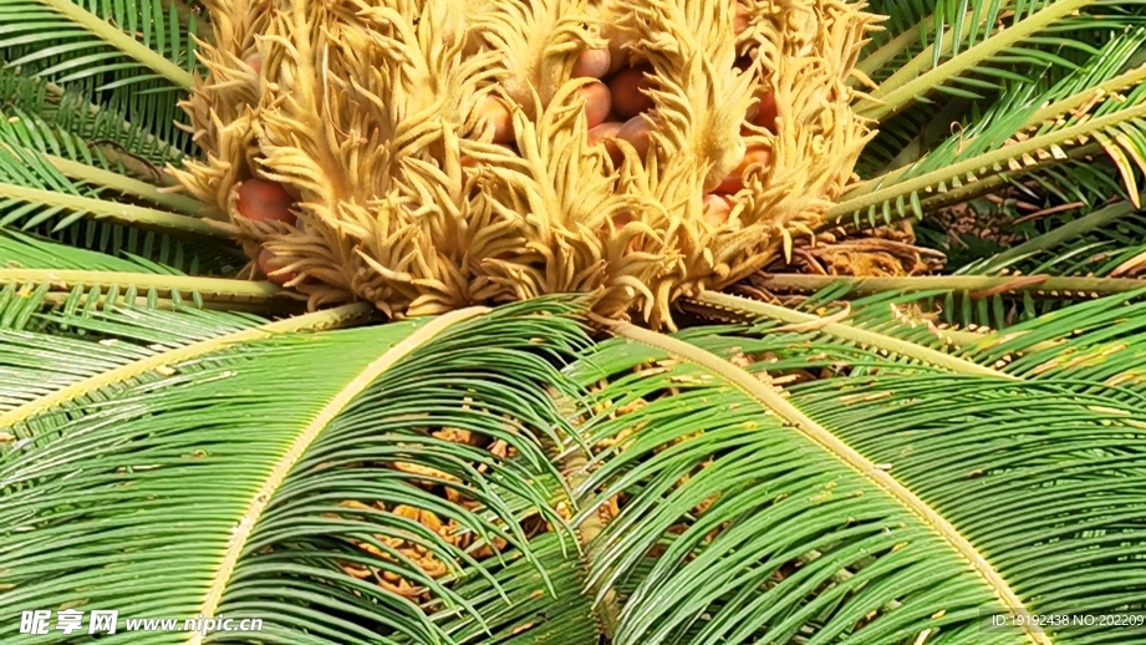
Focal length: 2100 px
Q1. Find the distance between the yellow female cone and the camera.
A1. 1210 mm

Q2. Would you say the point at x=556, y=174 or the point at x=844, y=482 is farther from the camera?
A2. The point at x=556, y=174

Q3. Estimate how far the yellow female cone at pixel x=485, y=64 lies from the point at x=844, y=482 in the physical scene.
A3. 358 mm

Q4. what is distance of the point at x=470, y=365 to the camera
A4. 1063 mm

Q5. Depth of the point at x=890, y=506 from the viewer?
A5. 965 mm

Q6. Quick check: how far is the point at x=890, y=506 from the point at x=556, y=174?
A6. 319 mm

